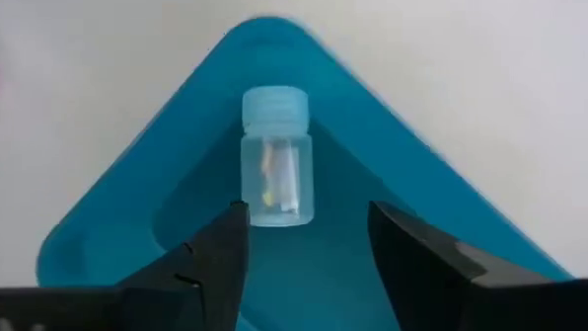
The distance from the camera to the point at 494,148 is 16.7 cm.
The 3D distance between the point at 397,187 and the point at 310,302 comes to 7.4 cm.
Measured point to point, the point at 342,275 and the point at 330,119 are 8.1 cm apart.
